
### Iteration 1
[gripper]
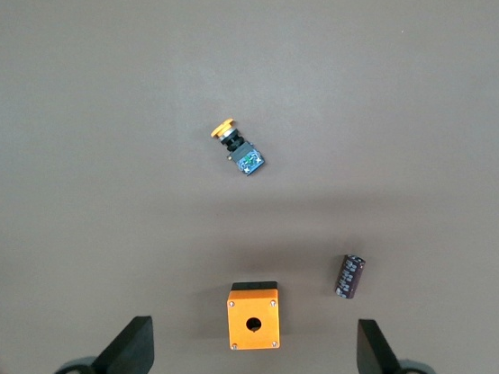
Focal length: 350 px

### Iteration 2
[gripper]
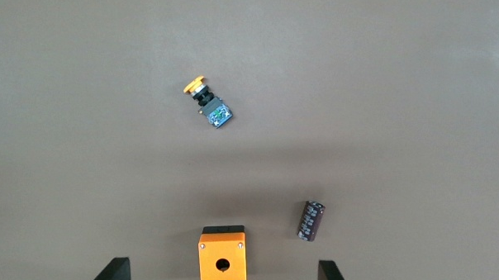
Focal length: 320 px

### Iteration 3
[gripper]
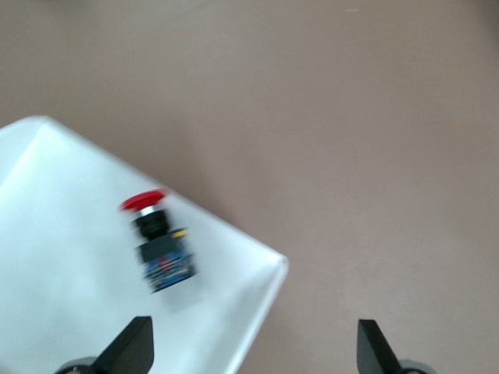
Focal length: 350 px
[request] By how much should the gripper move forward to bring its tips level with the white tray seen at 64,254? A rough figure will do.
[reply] About 15 centimetres, forward only.
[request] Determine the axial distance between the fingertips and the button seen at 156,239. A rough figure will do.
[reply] 12 centimetres along the approach axis.
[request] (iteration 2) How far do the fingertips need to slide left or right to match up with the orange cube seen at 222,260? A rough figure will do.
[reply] It's 3 centimetres to the left.
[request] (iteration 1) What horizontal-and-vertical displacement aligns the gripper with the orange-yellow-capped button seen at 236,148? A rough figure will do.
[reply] About 5 centimetres to the left and 10 centimetres up.
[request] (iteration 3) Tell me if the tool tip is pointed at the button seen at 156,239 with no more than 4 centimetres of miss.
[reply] Nope
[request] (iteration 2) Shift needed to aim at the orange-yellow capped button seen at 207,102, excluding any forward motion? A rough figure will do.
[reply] Slide 5 centimetres to the left and 10 centimetres up.
